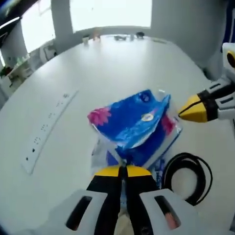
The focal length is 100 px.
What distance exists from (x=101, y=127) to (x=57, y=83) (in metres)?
0.388

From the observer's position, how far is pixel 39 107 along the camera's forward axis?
291 millimetres

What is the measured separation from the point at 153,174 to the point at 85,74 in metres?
0.415

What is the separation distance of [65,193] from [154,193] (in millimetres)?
181

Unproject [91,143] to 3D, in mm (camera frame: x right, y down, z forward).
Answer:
(-55, 55, 209)

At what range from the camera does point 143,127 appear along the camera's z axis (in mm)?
133

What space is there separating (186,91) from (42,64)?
289.3cm

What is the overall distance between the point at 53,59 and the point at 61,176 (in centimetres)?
92.9

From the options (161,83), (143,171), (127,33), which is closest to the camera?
(143,171)

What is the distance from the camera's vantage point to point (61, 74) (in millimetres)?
427

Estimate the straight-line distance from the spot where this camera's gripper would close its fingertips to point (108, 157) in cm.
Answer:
5.9

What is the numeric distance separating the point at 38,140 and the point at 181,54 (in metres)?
1.050

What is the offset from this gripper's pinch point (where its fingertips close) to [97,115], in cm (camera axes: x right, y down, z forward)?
(-2.5, -5.7, 1.0)

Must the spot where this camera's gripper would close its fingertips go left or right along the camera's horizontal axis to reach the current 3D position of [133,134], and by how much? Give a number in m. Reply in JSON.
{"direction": "right", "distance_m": 0.020}

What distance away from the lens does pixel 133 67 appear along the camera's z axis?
1.361 feet

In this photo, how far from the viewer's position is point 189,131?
0.213 metres

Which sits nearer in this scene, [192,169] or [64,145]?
[192,169]

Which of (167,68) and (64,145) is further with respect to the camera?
(167,68)

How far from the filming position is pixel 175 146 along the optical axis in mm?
194

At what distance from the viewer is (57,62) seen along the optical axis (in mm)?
578

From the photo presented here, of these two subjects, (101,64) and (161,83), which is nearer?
(161,83)

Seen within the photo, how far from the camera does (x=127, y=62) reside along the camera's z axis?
448 mm

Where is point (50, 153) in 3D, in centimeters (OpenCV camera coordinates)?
(-15.6, 8.3, 19.3)

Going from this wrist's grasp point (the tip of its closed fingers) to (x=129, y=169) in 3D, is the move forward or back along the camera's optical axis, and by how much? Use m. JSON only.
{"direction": "back", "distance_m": 0.030}

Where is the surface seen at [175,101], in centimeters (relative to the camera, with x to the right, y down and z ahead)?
(17.5, -4.9, 27.7)

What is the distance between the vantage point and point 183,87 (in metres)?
0.327

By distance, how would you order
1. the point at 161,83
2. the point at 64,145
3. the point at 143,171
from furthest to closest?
1. the point at 161,83
2. the point at 64,145
3. the point at 143,171
